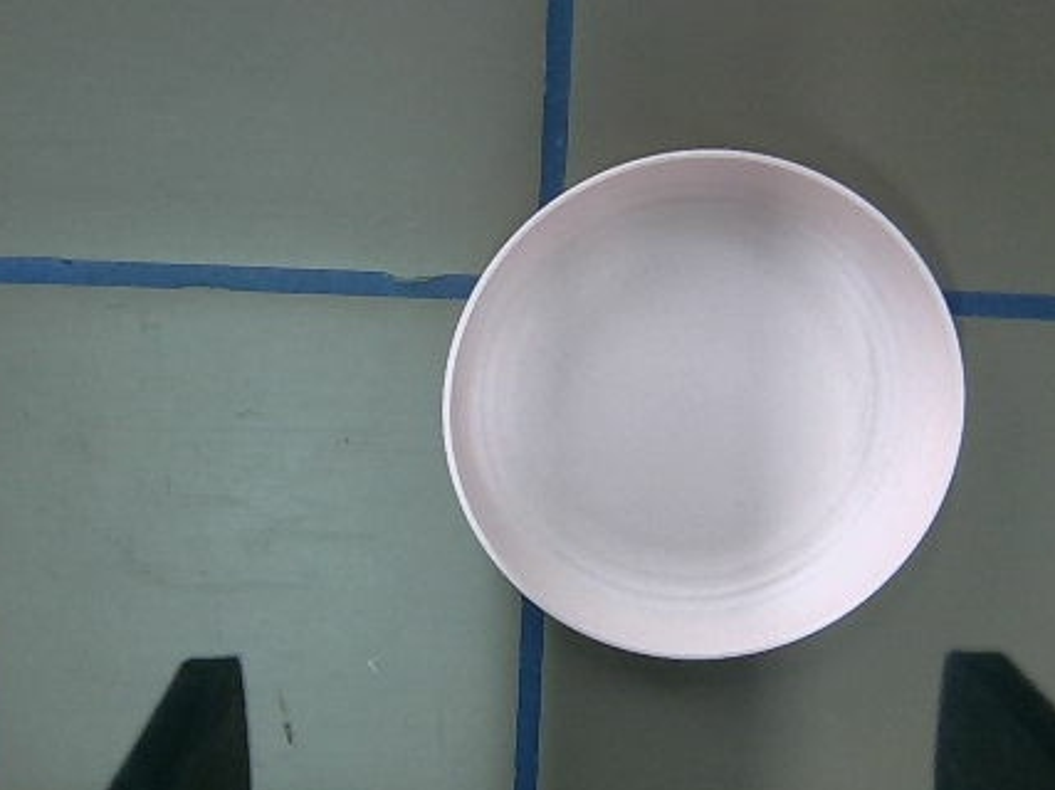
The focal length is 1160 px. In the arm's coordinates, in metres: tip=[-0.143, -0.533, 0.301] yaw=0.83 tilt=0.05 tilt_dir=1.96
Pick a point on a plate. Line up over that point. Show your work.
Plate: at (702, 386)
Where the gripper would land: (539, 382)
Error right in the picture ≈ 0.065 m
Error up in the picture ≈ -0.003 m
Picture right, in the arm's axes = (cos(yaw), sin(yaw)) = (cos(0.83), sin(0.83)) = (0.675, 0.738)
Picture up, in the arm's axes = (-sin(yaw), cos(yaw)) = (-0.738, 0.675)
Move = error right × picture right + error up × picture up = 0.065 × (0.675, 0.738) + (-0.003) × (-0.738, 0.675) = (0.046, 0.046) m
Goal = tip + move = (-0.143, -0.533) + (0.046, 0.046) = (-0.097, -0.487) m
Distance to move = √(0.046² + 0.046²) = 0.065 m
Lined up before the move (within 0.02 m)? 0.065 ≥ 0.02, so no
